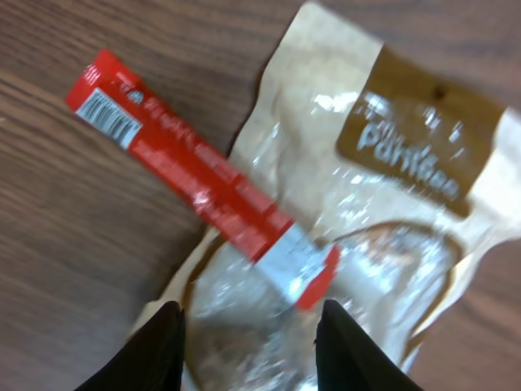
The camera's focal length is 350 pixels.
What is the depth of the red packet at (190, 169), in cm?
17.0
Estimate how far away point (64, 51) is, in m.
0.174
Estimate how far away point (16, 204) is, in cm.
18.1
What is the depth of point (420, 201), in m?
0.163
